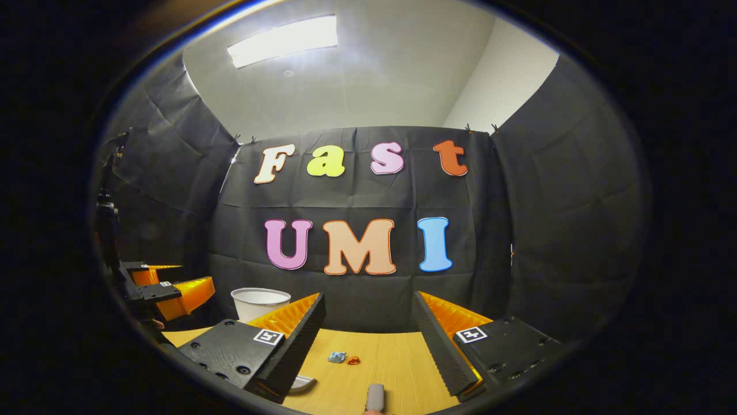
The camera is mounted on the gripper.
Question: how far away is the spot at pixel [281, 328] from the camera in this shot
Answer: 3.1 inches

